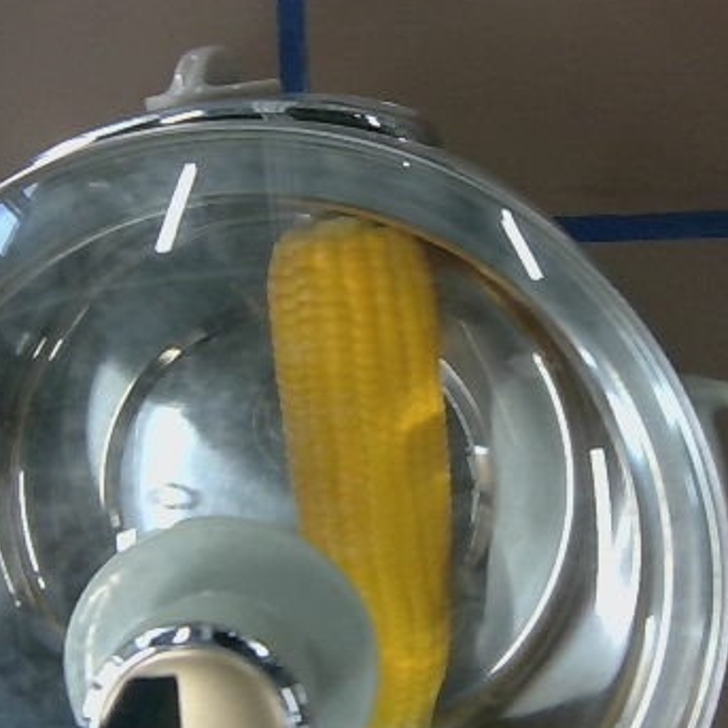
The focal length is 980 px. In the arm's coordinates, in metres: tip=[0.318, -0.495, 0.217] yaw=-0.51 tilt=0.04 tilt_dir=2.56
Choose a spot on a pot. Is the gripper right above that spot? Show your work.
Pot: at (247, 406)
Where the gripper would land: (457, 477)
Offset right in the picture ≈ -0.070 m
Offset up in the picture ≈ 0.017 m
Picture right, in the arm's axes = (cos(yaw), sin(yaw)) = (cos(-0.51), sin(-0.51)) = (0.873, -0.488)
Picture up, in the arm's axes = (-sin(yaw), cos(yaw)) = (0.488, 0.873)
Move = offset right · picture right + offset up · picture up = -0.070 · (0.873, -0.488) + 0.017 · (0.488, 0.873) = (-0.053, 0.049) m
New position = tip + move = (0.318, -0.495) + (-0.053, 0.049) = (0.265, -0.446) m
Distance to move = √((-0.053)² + 0.049²) = 0.072 m
Lined up (within 0.02 m)? 0.072 ≥ 0.02, so no
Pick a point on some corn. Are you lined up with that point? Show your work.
Corn: at (349, 283)
Where the gripper would land: (457, 477)
Offset right in the picture ≈ -0.029 m
Offset up in the picture ≈ 0.060 m
Picture right, in the arm's axes = (cos(yaw), sin(yaw)) = (cos(-0.51), sin(-0.51)) = (0.873, -0.488)
Picture up, in the arm's axes = (-sin(yaw), cos(yaw)) = (0.488, 0.873)
Move = offset right · picture right + offset up · picture up = -0.029 · (0.873, -0.488) + 0.060 · (0.488, 0.873) = (0.004, 0.067) m
New position = tip + move = (0.318, -0.495) + (0.004, 0.067) = (0.322, -0.428) m
Distance to move = √(0.004² + 0.067²) = 0.067 m
Lined up (within 0.02 m)? 0.067 ≥ 0.02, so no
